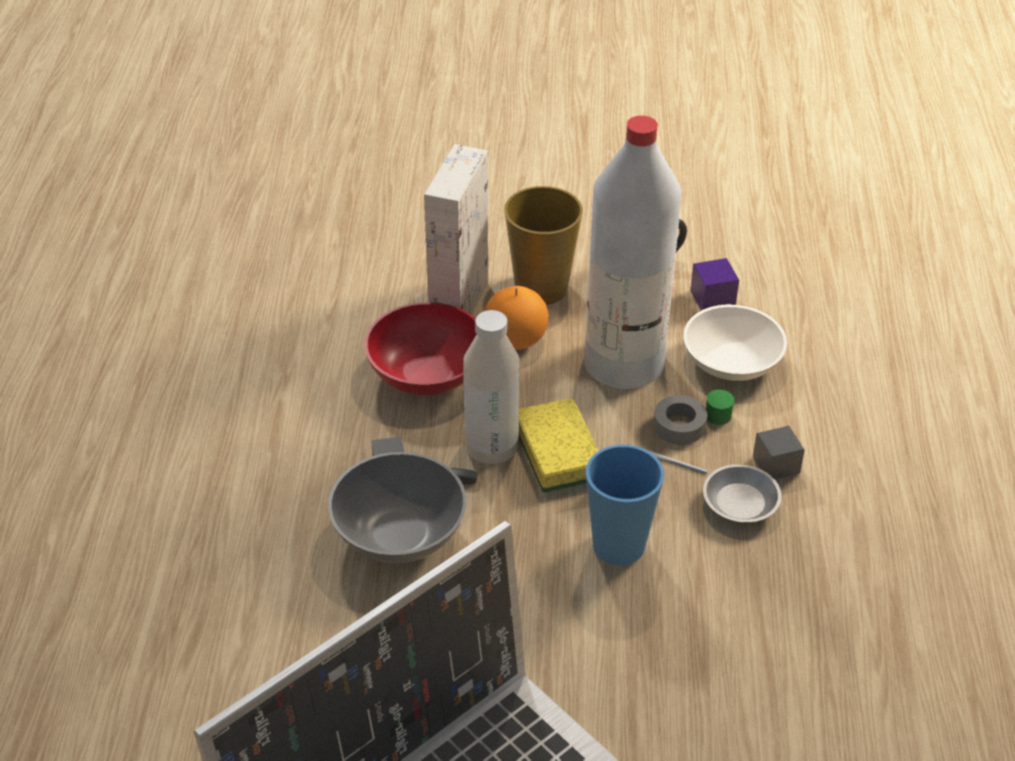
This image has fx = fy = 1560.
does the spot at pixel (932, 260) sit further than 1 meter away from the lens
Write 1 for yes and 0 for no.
1
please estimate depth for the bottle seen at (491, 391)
1.53 meters
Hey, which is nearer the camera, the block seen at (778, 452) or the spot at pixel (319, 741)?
the spot at pixel (319, 741)
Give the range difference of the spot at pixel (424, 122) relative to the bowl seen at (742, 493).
0.48 meters
